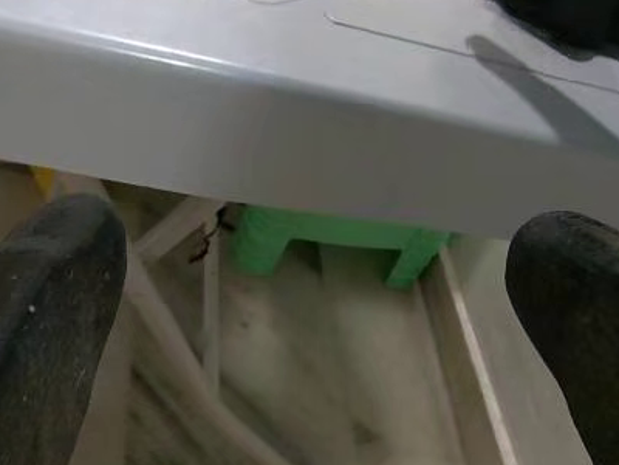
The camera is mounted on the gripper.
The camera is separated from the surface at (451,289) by 100.3 cm.
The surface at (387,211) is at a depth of 16.7 cm.
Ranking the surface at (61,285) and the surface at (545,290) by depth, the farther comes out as the surface at (545,290).
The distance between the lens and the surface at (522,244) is 10.0 cm.
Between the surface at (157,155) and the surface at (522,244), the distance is 8.6 cm.
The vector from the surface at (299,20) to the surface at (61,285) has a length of 10.9 cm.
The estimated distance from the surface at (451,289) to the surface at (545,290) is 93.1 cm.
